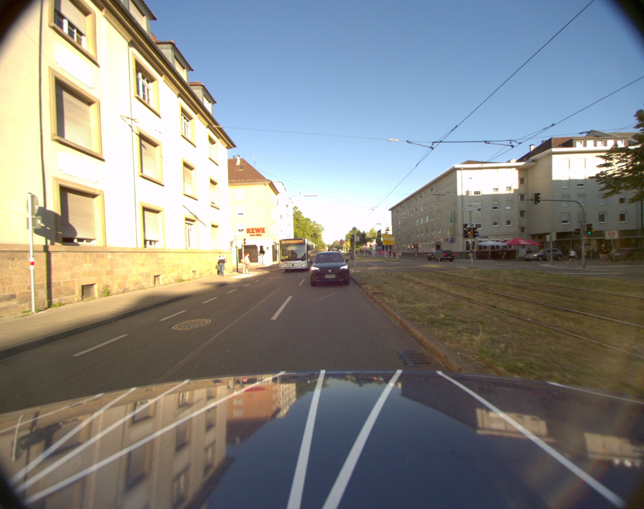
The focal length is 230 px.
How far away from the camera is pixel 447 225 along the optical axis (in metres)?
39.9

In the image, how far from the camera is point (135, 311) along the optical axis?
273 inches

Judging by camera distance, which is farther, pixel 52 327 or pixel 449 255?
pixel 449 255

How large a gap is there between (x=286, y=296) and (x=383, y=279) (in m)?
5.17

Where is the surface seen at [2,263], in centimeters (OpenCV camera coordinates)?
(-817, 17, 575)

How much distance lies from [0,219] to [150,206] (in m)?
5.36

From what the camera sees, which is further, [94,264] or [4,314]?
[94,264]

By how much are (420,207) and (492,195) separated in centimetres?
1536

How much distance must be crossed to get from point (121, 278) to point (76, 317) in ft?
10.6

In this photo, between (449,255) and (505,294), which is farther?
(449,255)

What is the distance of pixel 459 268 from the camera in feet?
52.1

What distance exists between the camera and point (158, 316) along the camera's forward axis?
6.79 metres

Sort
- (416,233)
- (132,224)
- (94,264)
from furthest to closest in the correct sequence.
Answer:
1. (416,233)
2. (132,224)
3. (94,264)

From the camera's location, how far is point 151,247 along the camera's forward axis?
37.1ft

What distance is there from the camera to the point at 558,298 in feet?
21.2

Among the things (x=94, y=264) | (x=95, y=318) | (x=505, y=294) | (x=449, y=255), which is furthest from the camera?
(x=449, y=255)

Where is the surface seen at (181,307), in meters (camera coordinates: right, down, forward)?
(-4.87, 1.75, 7.79)

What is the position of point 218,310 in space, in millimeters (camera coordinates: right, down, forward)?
(-3304, 1679, 7137)

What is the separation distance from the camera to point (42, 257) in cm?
657

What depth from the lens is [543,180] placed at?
3468 cm

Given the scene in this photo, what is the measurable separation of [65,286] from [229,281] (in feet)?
25.1

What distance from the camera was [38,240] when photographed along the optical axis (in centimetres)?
656

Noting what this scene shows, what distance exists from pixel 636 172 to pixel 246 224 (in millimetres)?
37109
